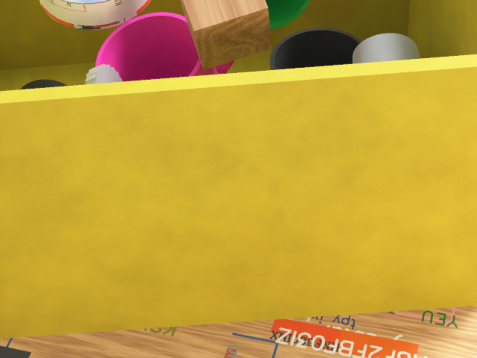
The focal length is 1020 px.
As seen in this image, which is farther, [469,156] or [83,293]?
[83,293]

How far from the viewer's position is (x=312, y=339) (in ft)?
2.297

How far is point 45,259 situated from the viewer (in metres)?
0.658

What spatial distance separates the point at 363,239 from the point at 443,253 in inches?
2.21

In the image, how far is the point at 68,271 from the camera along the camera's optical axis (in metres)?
0.667

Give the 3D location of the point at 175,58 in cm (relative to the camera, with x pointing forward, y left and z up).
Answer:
(74.8, 4.6, 8.8)

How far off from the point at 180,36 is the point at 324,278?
0.651 ft

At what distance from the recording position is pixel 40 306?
69.5 cm

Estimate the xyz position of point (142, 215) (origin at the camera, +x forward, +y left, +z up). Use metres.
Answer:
(0.630, 0.059, -0.023)

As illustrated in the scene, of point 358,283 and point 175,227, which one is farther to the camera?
point 358,283

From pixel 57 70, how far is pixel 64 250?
301mm

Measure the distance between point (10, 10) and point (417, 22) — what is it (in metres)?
0.343

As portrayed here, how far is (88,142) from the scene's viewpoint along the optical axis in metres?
0.582

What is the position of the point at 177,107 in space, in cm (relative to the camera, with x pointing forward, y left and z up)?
(56.5, 3.4, 3.9)

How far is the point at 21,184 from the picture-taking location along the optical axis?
60.6cm

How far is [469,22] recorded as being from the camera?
633mm

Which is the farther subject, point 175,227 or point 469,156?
point 175,227

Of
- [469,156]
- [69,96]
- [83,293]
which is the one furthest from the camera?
[83,293]

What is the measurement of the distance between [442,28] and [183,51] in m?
0.186

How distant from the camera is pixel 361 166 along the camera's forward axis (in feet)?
1.980

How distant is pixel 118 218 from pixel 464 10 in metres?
0.254

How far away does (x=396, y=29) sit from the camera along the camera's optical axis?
898 mm

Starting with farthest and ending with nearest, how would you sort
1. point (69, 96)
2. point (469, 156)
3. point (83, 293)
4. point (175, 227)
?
1. point (83, 293)
2. point (175, 227)
3. point (469, 156)
4. point (69, 96)
